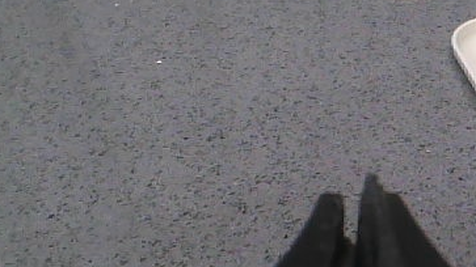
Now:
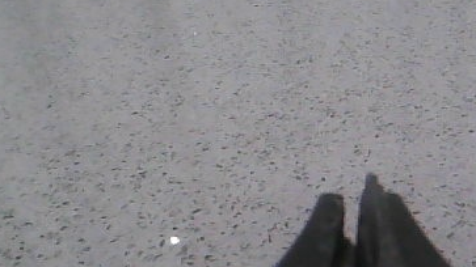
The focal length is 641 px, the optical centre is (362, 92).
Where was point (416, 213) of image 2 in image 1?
out of view
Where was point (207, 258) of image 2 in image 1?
out of view
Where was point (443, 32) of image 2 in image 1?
[347, 94]
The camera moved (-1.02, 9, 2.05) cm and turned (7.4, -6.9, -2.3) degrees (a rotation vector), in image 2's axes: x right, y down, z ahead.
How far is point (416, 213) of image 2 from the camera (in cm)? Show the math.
Same point in image 1: out of view, so can't triangulate
Depth: about 23.1 cm
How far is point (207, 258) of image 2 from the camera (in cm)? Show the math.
Same point in image 1: out of view, so can't triangulate
Depth: about 21.7 cm
